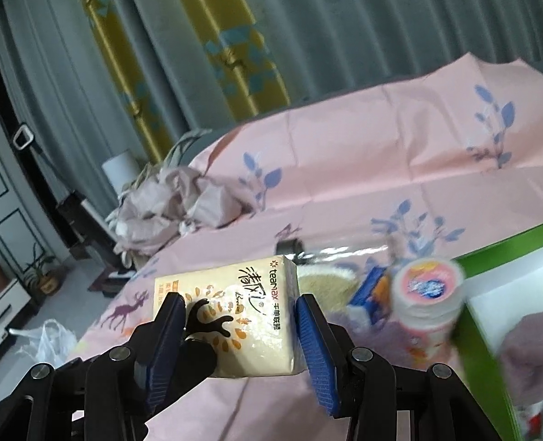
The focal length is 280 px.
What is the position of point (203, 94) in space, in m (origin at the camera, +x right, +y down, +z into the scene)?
(-0.262, -0.514, 1.039)

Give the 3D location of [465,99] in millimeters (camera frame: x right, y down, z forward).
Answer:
(421, -256, 458)

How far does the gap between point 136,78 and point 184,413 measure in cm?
126.5

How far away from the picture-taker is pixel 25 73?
1.087 meters

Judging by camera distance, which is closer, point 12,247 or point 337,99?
point 337,99

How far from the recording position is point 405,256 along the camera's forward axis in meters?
0.373

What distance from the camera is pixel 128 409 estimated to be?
0.057 m

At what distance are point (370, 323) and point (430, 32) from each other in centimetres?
101.6

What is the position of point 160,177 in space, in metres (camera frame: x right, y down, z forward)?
(-0.274, -0.109, 0.659)

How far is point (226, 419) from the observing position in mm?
246

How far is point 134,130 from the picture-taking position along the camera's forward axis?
3.993 ft

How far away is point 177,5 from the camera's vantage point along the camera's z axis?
0.863 meters

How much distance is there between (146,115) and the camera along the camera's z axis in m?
1.136

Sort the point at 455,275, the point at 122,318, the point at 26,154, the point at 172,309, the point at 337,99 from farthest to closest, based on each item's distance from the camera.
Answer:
the point at 26,154 > the point at 337,99 > the point at 122,318 > the point at 455,275 > the point at 172,309

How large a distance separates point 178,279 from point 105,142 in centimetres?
148.1

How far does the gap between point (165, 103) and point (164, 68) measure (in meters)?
0.148

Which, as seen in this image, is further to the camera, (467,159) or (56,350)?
(56,350)

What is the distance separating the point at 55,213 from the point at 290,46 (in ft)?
7.417

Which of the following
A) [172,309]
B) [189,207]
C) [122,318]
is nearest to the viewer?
[172,309]

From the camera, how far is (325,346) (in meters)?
0.083

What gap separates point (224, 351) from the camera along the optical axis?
11.1 cm

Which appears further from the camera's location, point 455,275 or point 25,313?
point 25,313

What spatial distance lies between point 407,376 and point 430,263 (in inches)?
6.51
